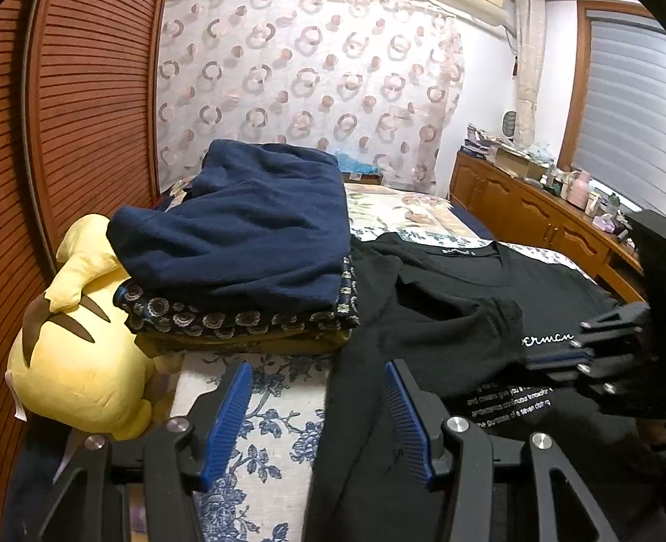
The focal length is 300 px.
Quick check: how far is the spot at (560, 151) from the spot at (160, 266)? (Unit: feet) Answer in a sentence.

Measured in 3D, the distance from the spot at (560, 151) to the spot at (160, 266) is 7.7 feet.

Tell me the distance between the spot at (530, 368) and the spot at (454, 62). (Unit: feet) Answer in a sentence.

distance from the spot at (530, 368) to the spot at (454, 62) is roughly 7.9 feet

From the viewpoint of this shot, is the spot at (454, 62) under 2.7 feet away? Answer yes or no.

No

